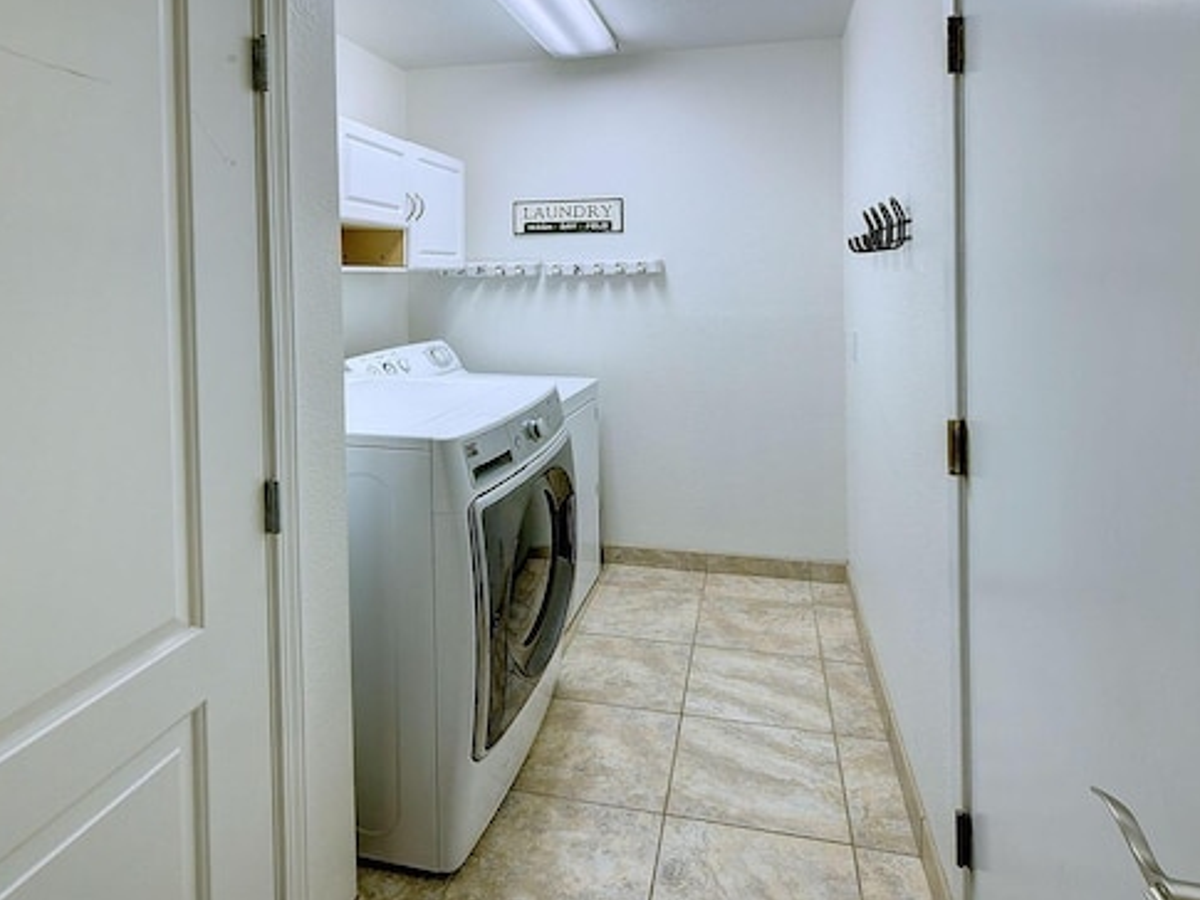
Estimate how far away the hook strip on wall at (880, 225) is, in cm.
236.3
